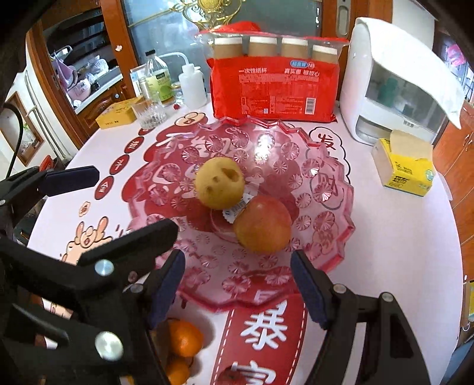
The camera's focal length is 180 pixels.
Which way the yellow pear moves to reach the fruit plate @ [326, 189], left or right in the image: right.
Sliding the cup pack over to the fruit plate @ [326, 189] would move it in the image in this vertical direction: down.
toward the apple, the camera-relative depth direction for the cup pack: closer
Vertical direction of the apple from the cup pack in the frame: down
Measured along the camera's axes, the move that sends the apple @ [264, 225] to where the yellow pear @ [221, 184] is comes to 0.046 m to the left, 0.046 m up and 0.032 m forward.
